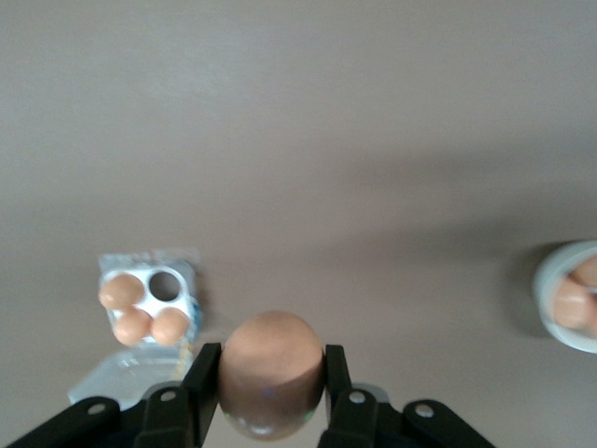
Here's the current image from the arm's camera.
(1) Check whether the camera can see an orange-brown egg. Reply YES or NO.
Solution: YES
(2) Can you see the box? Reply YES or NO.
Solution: YES
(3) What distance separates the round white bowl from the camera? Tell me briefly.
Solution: The round white bowl sits 37.6 cm from the camera.
